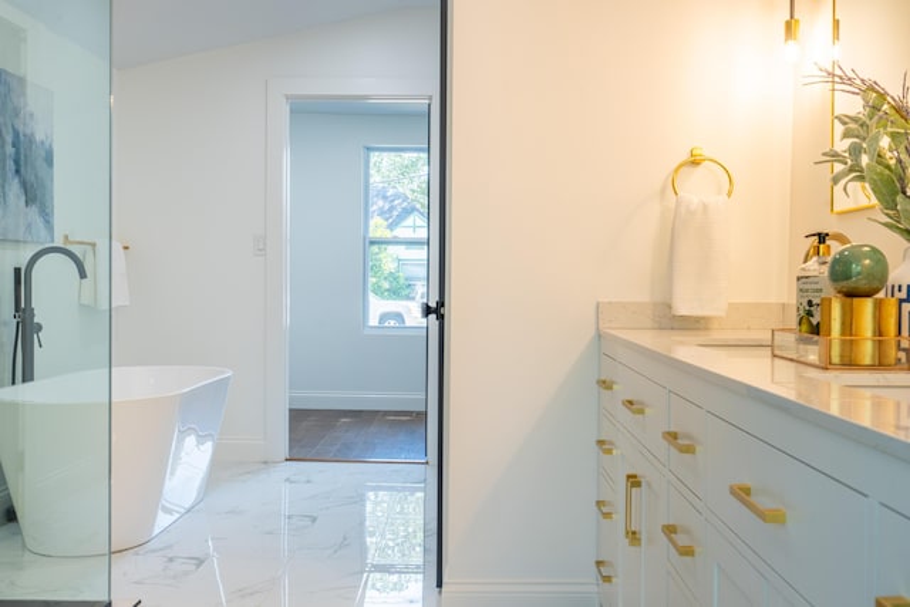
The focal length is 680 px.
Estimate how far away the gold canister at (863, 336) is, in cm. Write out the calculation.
Endpoints: (864, 297), (863, 366)
Real span ≈ 11.7 cm
Span in pixels = √((864 − 863)² + (366 − 297)²) = 69 px
Depth = focal length × real span / span in pixels = 680 × 11.7 / 69 = 115.3 cm
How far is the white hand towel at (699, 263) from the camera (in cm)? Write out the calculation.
Endpoints: (701, 196), (698, 317)
Real span ≈ 34.2 cm
Span in pixels = √((701 − 698)² + (317 − 196)²) = 121 px
Depth = focal length × real span / span in pixels = 680 × 34.2 / 121 = 192.2 cm
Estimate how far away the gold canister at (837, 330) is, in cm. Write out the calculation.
Endpoints: (835, 296), (835, 366)
Real span ≈ 12.1 cm
Span in pixels = 366 − 296 = 70 px
Depth = focal length × real span / span in pixels = 680 × 12.1 / 70 = 117.5 cm
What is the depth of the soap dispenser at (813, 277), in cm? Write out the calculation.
Endpoints: (814, 232), (813, 334)
Real span ≈ 20.1 cm
Span in pixels = √((814 − 813)² + (334 − 232)²) = 102 px
Depth = focal length × real span / span in pixels = 680 × 20.1 / 102 = 134.0 cm
